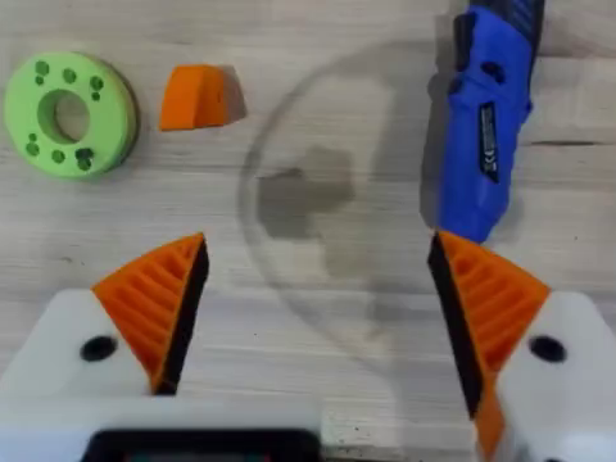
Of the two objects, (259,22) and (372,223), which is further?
(372,223)

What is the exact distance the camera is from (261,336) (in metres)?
0.386

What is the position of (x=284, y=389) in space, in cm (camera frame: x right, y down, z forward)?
(-2.0, 13.4, 39.8)

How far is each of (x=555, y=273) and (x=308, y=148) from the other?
0.212 meters

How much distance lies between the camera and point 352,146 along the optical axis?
1.130 ft

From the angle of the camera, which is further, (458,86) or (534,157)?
(534,157)

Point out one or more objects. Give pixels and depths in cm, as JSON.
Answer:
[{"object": "bright green disc", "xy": [68, 112], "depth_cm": 34.8}, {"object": "blue screwdriver", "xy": [485, 116], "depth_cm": 29.3}]

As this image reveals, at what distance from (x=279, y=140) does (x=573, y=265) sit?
0.795ft

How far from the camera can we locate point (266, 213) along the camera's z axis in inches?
14.18

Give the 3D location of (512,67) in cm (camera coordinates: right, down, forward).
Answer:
(12.7, -10.2, 28.9)

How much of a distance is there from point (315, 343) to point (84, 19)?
0.977ft

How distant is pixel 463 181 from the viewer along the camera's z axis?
30.4cm

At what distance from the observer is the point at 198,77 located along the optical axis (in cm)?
28.1

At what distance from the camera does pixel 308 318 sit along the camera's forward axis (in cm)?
38.0

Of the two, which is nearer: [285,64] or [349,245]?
[285,64]

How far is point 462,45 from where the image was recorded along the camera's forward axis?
301 mm

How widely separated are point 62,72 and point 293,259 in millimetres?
210

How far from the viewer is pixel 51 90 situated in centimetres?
32.5
